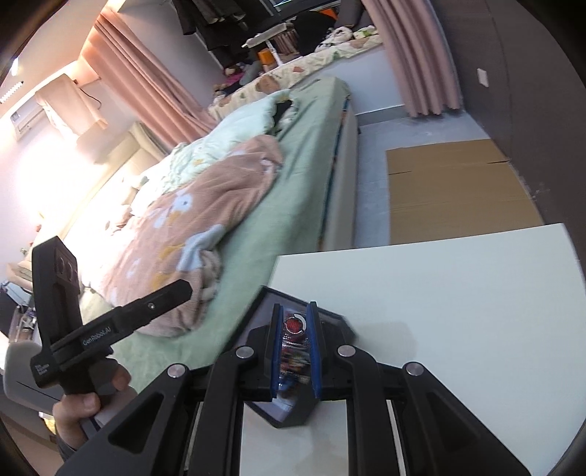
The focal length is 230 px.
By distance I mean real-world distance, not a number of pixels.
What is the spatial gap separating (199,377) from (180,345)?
0.355 m

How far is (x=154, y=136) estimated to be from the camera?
1.897 m

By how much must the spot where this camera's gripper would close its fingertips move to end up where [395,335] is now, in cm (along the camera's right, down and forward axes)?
(10.5, 5.1, 7.4)

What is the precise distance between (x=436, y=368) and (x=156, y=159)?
8.942ft

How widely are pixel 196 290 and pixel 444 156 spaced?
3.995 feet

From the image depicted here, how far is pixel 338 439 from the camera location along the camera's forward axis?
6.32 inches

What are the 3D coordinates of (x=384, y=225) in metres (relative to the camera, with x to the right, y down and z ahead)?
(0.373, -0.103, 0.857)

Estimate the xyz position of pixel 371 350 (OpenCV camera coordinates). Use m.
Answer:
(0.081, 0.103, 0.208)

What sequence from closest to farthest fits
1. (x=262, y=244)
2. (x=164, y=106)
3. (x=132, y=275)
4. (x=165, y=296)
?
(x=165, y=296), (x=262, y=244), (x=132, y=275), (x=164, y=106)

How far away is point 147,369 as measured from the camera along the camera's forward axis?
35.5 cm

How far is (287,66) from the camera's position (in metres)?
1.210

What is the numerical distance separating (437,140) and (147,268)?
1447mm

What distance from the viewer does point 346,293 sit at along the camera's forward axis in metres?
0.263

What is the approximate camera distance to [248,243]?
42.9 cm

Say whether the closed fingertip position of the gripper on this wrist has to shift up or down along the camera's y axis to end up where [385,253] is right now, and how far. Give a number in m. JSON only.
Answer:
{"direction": "up", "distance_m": 0.033}

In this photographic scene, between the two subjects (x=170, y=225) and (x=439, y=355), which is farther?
(x=170, y=225)

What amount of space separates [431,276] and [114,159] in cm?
259.4

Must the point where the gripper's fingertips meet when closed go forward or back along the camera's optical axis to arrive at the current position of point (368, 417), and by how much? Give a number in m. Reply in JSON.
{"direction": "back", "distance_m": 0.083}

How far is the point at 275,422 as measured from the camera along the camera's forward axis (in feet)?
0.497

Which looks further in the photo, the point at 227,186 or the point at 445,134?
the point at 445,134

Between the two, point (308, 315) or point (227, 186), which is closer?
point (308, 315)

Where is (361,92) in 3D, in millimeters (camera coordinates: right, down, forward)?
(483, -1118, 1245)

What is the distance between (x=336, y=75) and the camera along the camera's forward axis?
1.188 m

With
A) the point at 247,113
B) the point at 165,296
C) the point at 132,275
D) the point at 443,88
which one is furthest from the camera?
the point at 443,88

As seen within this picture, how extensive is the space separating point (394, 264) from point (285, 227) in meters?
0.227

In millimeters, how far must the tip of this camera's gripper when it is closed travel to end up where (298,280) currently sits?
183

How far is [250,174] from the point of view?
534 millimetres
